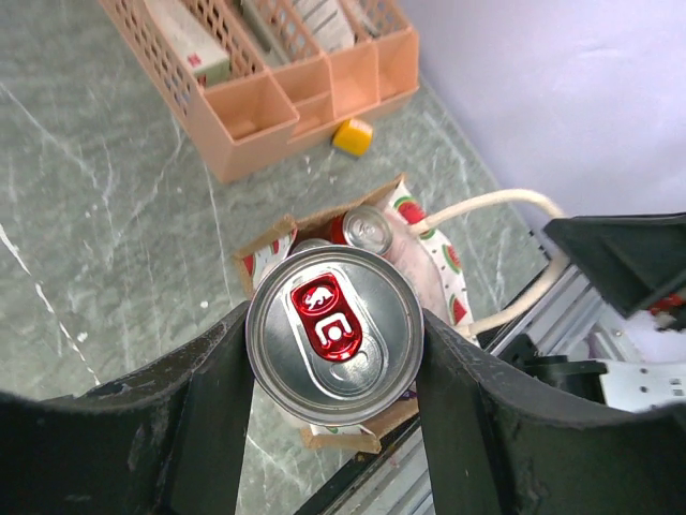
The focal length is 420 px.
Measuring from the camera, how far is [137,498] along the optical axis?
0.205 ft

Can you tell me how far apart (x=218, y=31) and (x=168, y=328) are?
347mm

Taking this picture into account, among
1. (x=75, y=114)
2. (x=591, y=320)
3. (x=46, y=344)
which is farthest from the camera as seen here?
(x=591, y=320)

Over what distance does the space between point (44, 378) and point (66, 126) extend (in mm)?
254

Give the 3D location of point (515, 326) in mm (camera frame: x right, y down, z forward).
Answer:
(248, 95, 598)

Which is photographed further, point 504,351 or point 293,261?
point 504,351

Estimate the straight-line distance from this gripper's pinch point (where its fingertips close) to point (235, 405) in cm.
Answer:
5.3

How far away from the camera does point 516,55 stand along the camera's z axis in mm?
600

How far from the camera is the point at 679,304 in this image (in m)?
0.24

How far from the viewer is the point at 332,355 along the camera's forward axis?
0.12 meters

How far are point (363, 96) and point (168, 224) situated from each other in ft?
1.04

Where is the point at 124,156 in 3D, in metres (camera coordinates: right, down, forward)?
(-0.233, -0.112, 0.448)

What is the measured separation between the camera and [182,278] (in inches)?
17.07

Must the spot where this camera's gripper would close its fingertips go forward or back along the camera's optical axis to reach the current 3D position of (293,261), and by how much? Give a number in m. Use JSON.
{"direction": "back", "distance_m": 0.023}

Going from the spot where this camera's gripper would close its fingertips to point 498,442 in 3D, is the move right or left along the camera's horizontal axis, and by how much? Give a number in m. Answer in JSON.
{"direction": "right", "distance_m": 0.024}

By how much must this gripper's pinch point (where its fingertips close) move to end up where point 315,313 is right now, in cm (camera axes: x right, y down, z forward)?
(-0.9, -0.3, -2.6)

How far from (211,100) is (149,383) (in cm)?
40.2

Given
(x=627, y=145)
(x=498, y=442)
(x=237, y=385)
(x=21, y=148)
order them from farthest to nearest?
(x=627, y=145) > (x=21, y=148) > (x=237, y=385) > (x=498, y=442)

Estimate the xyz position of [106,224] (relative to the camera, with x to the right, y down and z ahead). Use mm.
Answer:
(-237, -36, 419)

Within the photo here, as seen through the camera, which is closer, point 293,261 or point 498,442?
point 498,442

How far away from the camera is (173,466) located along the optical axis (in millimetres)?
70

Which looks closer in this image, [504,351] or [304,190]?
[304,190]

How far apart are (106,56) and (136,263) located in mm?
249

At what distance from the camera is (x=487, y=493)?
0.07 meters

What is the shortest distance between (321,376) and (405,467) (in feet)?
1.33

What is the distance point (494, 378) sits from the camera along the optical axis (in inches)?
3.30

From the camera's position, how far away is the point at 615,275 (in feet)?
0.85
